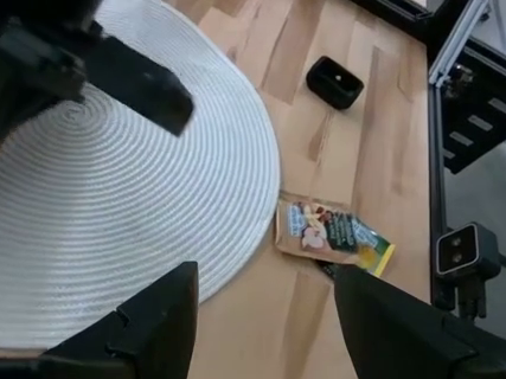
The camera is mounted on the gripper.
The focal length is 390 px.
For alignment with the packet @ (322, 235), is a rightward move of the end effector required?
yes
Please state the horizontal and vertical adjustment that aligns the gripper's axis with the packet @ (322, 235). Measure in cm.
You'd move 6.1 cm to the right and 7.3 cm down.
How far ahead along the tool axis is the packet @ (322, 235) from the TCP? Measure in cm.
Roughly 21.0 cm ahead of the tips.
